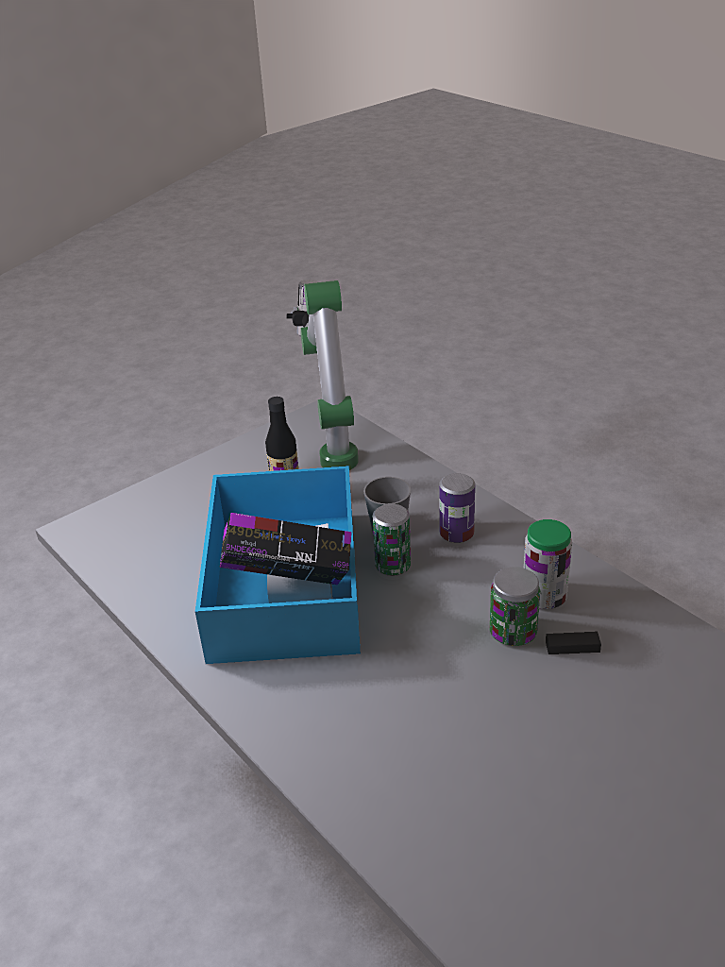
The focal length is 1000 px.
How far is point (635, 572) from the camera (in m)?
2.934
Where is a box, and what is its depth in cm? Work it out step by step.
Pixel: (285, 549)
Endpoints: (222, 539), (349, 558)
Span in the image = sqrt((349 - 222)^2 + (558 - 539)^2) = 128 px
True span: about 21.0 cm
Distance from the camera = focal length * true span / span in the image = 1000 * 21.0 / 128 = 164.1 cm
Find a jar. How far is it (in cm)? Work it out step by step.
Pixel: (514, 606)
Endpoints: (513, 645), (516, 567)
Span in the image = sqrt((516 - 513)^2 + (645 - 567)^2) = 78 px
True span: about 13.1 cm
Distance from the camera = focal length * true span / span in the image = 1000 * 13.1 / 78 = 167.9 cm
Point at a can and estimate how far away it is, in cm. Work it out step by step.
Pixel: (457, 507)
Endpoints: (456, 473), (456, 542)
Span in the image = 542 - 473 = 69 px
True span: about 13.2 cm
Distance from the camera = focal length * true span / span in the image = 1000 * 13.2 / 69 = 191.3 cm
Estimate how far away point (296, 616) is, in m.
1.611
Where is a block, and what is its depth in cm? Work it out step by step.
Pixel: (573, 642)
Endpoints: (546, 644), (599, 641)
Span in the image = sqrt((599 - 546)^2 + (644 - 641)^2) = 53 px
True span: about 8.8 cm
Distance from the camera = focal length * true span / span in the image = 1000 * 8.8 / 53 = 166.0 cm
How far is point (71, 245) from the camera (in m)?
5.210
